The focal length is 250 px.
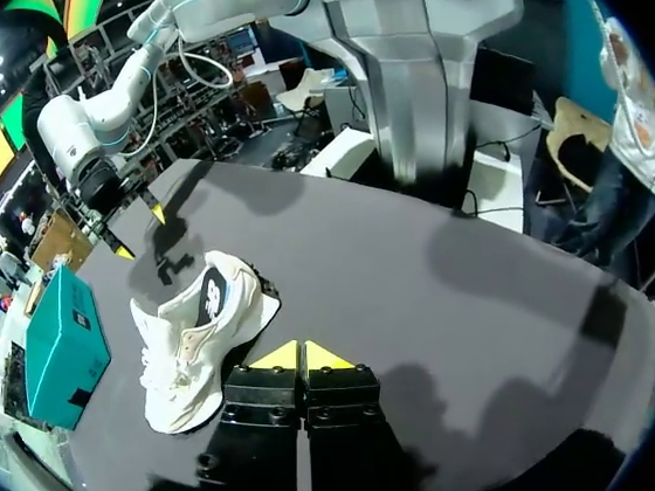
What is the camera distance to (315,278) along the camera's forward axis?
1.227 feet

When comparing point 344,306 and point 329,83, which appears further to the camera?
point 329,83

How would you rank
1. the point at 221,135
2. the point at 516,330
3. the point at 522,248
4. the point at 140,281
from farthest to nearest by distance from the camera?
1. the point at 221,135
2. the point at 140,281
3. the point at 522,248
4. the point at 516,330

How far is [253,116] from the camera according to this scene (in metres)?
2.692

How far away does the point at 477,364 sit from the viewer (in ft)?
0.780

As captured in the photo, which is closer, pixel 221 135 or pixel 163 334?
pixel 163 334

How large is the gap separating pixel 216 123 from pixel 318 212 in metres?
2.642

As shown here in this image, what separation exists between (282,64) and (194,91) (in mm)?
1914

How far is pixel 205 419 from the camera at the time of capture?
0.247 meters

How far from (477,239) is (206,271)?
1.346 ft

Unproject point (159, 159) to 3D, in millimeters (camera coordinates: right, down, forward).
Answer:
(-1630, -865, 1921)

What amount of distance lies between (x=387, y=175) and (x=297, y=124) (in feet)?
7.017

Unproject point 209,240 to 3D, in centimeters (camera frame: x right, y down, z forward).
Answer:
(-25.3, -1.3, 49.3)

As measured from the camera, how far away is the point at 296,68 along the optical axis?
3.193m

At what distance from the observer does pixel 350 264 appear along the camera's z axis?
375mm

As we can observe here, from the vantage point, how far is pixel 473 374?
0.232m

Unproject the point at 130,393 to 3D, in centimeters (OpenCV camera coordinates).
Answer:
(-36.7, 27.9, 29.0)

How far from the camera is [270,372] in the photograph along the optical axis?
81 millimetres

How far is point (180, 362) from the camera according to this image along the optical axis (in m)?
0.227

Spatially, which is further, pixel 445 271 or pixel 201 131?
pixel 201 131

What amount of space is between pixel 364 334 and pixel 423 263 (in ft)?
0.446

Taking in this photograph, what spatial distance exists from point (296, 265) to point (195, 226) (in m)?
0.316

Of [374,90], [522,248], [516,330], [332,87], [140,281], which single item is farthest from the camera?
[332,87]
